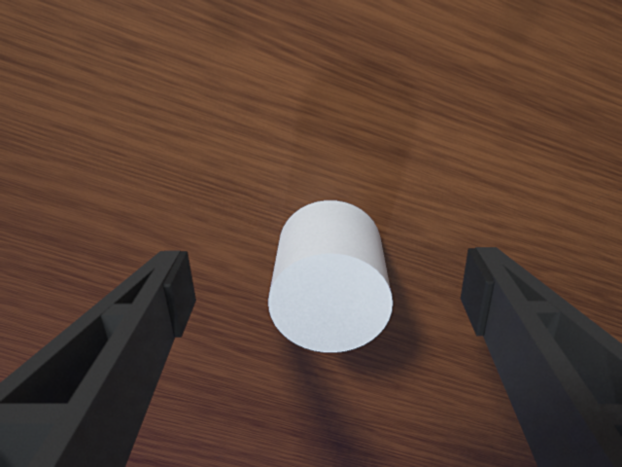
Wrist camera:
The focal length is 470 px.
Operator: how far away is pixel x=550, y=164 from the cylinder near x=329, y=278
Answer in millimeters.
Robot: 76 mm or so.
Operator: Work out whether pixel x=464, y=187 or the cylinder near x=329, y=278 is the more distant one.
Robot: Pixel x=464, y=187 is the farther one.
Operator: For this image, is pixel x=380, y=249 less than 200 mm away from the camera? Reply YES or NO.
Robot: YES
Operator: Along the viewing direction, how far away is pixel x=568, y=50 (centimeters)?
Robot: Depth: 12.3 cm.
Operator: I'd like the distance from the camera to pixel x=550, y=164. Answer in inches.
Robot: The depth is 5.5 in.
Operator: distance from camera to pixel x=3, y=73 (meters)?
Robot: I'd say 0.132 m.
